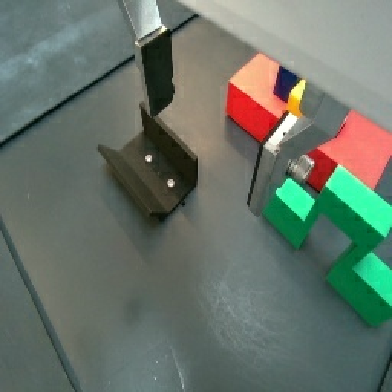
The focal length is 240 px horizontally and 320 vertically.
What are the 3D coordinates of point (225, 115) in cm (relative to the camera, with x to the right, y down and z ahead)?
(6.1, -10.6, 42.2)

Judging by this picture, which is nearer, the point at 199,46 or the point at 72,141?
the point at 72,141

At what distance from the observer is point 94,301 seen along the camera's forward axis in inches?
11.27

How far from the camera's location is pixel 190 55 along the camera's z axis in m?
0.50

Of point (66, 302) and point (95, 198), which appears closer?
point (66, 302)

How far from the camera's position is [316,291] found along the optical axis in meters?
0.29

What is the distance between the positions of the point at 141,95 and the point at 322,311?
38.5 cm

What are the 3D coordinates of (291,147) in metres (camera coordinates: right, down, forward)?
(0.043, -0.016, 0.103)

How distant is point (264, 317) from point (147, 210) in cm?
16.8

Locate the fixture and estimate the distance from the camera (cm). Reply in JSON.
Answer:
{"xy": [155, 173], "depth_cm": 36.0}

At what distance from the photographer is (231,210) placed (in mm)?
340

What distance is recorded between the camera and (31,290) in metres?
0.29

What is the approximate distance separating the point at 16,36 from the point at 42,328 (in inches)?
14.21

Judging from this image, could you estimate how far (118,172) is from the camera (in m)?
0.32

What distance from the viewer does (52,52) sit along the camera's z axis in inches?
16.70

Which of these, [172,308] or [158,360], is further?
[172,308]

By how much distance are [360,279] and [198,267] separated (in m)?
0.18

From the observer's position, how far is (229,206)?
13.50 inches

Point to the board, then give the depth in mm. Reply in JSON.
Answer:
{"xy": [257, 106], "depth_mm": 360}
